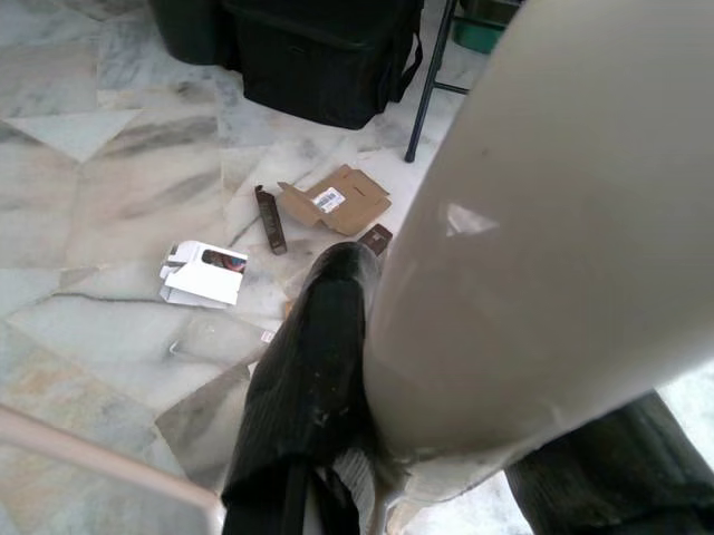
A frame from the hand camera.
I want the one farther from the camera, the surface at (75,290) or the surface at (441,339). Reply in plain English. It would be the surface at (75,290).
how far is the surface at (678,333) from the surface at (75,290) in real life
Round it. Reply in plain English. About 95 centimeters apart.
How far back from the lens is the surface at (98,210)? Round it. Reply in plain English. Estimated at 92 centimeters.
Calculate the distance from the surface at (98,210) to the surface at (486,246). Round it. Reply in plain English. It comes to 102 centimeters.
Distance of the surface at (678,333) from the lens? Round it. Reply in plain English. Depth: 6 centimeters.
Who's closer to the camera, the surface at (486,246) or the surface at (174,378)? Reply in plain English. It's the surface at (486,246).
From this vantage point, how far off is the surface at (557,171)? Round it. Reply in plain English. 6 centimeters or so.
